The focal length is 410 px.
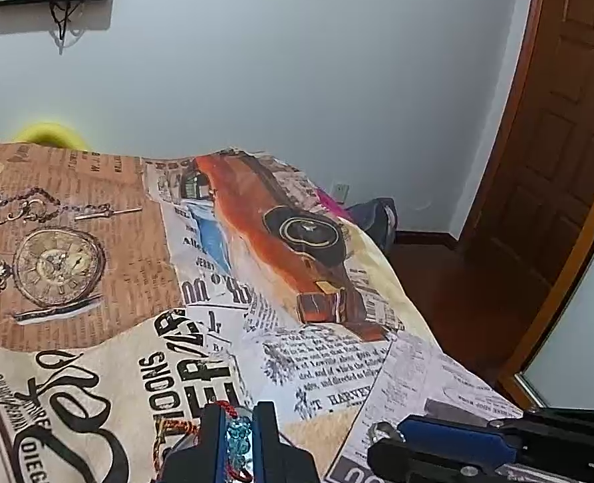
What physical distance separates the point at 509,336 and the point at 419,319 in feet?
4.34

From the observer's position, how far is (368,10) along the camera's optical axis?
1.46 meters

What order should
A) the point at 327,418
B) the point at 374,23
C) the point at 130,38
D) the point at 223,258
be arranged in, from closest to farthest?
the point at 327,418 < the point at 223,258 < the point at 130,38 < the point at 374,23

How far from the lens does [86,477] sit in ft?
0.67

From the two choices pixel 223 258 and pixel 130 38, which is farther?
pixel 130 38

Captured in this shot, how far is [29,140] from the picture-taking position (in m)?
1.13

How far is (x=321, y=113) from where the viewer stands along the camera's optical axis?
1.62 meters

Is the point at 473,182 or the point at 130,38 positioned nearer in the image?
the point at 130,38

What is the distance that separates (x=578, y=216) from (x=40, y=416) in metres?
2.03

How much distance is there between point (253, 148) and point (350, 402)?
1.36 metres

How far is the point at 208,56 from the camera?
131.2 cm

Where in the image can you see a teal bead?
[237,447]

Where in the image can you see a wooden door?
(573, 117)

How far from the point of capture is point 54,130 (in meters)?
1.17

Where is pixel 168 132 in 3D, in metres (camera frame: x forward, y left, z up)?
(1.387, 0.445, 0.406)

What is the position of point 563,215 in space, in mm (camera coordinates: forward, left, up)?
(1647, -1267, 179)

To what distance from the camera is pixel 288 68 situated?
146.1 cm

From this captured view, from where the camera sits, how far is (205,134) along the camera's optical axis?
4.777 ft

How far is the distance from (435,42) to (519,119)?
0.60 m
